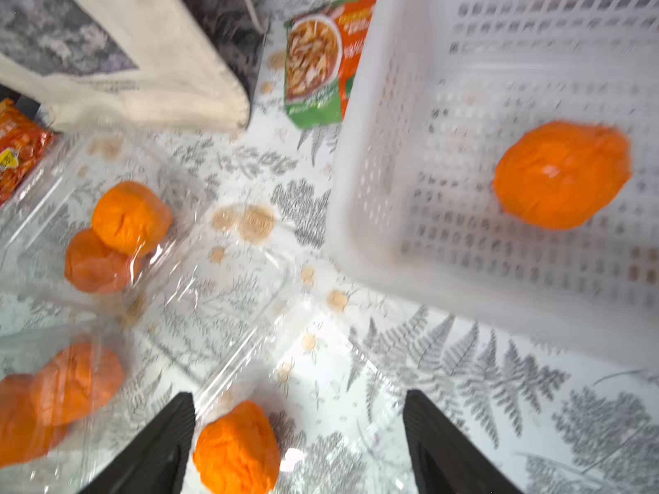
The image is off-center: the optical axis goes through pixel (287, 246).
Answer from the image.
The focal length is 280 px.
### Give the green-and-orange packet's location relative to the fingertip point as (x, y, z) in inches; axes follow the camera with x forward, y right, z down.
(8.5, 1.4, -10.8)

